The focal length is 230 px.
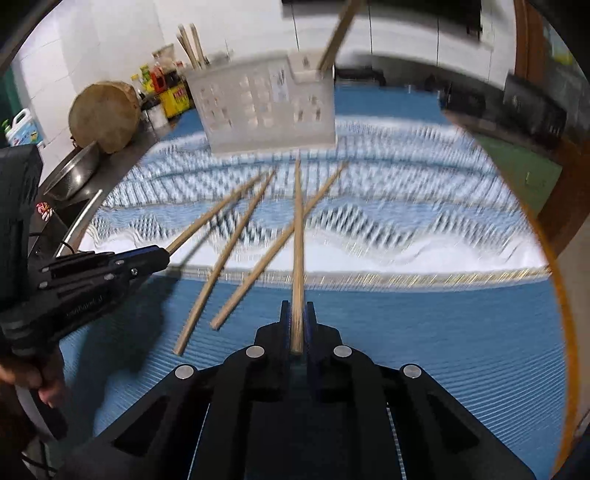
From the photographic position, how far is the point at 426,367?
0.123 meters

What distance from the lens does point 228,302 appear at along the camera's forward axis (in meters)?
0.169

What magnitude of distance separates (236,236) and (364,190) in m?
0.141

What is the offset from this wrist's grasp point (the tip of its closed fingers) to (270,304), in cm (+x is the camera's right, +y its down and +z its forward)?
(-2.0, 0.4, 4.0)

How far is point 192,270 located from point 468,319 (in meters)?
0.244

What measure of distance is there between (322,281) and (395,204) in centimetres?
11.5

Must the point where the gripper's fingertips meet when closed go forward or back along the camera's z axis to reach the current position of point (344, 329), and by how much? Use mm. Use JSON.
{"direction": "forward", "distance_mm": 21}

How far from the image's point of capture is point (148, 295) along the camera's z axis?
0.188 m

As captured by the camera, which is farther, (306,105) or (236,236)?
(306,105)

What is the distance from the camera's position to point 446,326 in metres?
0.137

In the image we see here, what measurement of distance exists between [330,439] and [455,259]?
0.177 m

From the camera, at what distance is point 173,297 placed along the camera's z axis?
18.3cm

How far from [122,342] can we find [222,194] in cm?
20.3

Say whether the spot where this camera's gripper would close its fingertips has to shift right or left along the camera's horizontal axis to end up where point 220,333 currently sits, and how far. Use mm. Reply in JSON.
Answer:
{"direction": "left", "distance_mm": 58}

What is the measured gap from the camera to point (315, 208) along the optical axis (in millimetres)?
223

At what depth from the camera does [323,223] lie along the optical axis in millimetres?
210

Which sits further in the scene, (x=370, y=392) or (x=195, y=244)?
(x=195, y=244)

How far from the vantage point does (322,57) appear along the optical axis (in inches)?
7.14

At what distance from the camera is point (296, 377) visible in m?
0.128

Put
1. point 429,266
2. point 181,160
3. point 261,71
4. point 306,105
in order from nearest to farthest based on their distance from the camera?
1. point 429,266
2. point 261,71
3. point 306,105
4. point 181,160

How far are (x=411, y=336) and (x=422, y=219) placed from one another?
0.118 meters

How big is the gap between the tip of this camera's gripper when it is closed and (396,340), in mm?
76

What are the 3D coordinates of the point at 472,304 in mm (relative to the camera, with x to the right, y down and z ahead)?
(147, 44, 141)

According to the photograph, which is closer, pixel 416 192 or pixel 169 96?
pixel 416 192

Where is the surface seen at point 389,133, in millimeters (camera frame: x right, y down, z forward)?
(152, -187, 304)

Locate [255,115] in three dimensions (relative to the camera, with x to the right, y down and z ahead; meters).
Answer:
(-0.050, -0.173, 0.251)

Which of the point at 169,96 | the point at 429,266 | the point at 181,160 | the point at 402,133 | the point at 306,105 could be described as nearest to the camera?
the point at 429,266
